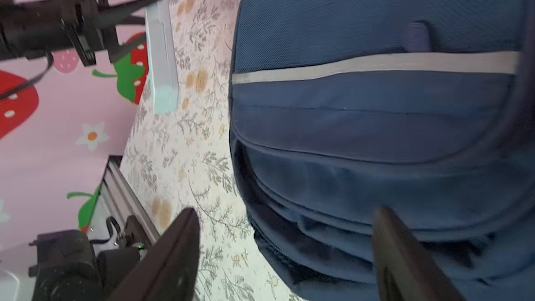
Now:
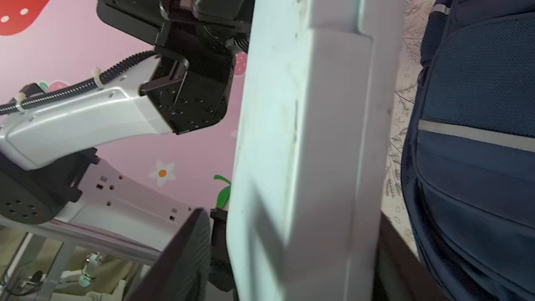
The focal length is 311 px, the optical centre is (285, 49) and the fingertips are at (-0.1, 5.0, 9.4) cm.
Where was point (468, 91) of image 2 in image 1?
[264, 35]
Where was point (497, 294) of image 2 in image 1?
[295, 219]
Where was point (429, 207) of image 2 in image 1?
[248, 158]
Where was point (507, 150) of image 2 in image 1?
[291, 84]
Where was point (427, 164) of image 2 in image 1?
[240, 116]
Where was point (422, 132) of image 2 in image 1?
[235, 86]
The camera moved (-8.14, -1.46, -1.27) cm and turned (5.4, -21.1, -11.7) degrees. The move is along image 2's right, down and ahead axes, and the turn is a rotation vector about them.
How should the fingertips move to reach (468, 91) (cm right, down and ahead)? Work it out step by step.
Same point in image 1: (264, 35)
Lens distortion: small
With the camera's turn undone = (264, 35) rotated by (-5.4, 21.1, 11.7) degrees = (381, 73)
Shift in x = 381 - 468 = -87 px
Pixels from centre = 381 - 285 = 96 px
Depth = (focal length × move right - pixels from centre × move ahead) / shift = (311 × (-8.14) - 96 × (-1.27)) / (-87) = (-2531.54 - (-121.92)) / (-87) = -2409.62 / (-87) = 27.7 cm
Right of the camera ≈ 16.4 cm
Down from the camera ≈ 3.5 cm
Offset = (right, down, depth) - fingertips = (16.4, 3.5, 27.7) - (-0.1, 5.0, 9.4) = (16.5, -1.5, 18.3) cm
Between the fingers? no
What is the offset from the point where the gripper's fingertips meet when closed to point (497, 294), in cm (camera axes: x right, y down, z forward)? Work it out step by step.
Same point in image 1: (295, 219)
Lens distortion: small
With the camera's turn undone = (295, 219) rotated by (-5.4, 21.1, 11.7) degrees = (376, 283)
Shift in x = 376 - 497 = -121 px
Pixels from centre = 376 - 285 = 91 px
Depth = (focal length × move right - pixels from centre × move ahead) / shift = (311 × (-8.14) - 91 × (-1.27)) / (-121) = (-2531.54 - (-115.57)) / (-121) = -2415.97 / (-121) = 20.0 cm
Right of the camera ≈ 13.7 cm
Down from the camera ≈ 14.9 cm
Offset = (right, down, depth) - fingertips = (13.7, 14.9, 20.0) - (-0.1, 5.0, 9.4) = (13.8, 9.9, 10.6) cm
Between the fingers? no
